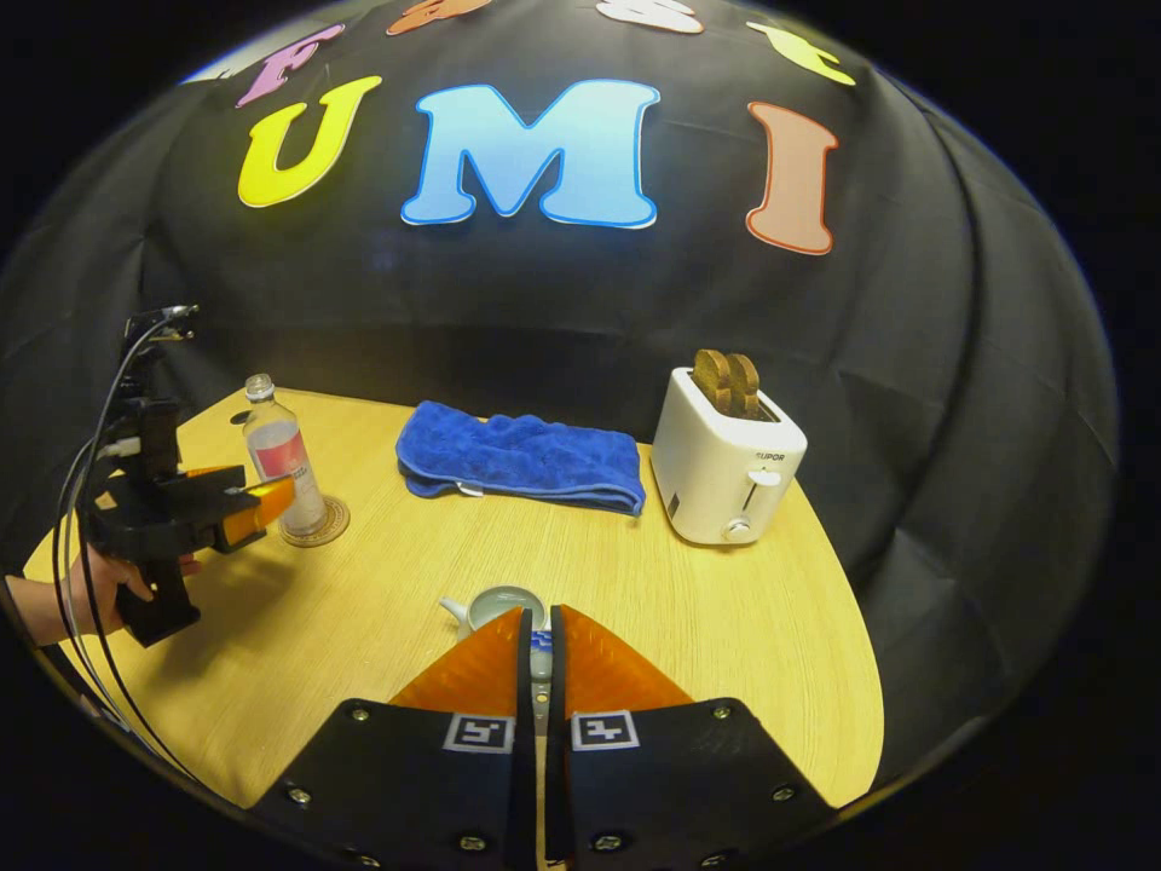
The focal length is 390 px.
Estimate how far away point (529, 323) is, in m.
0.541
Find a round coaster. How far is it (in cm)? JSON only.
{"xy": [339, 515], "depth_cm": 41.9}
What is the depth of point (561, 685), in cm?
8.6
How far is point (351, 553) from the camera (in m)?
0.371
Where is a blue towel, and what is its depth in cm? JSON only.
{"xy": [532, 457], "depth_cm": 51.1}
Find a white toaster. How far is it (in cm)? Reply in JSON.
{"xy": [726, 457], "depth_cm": 35.0}
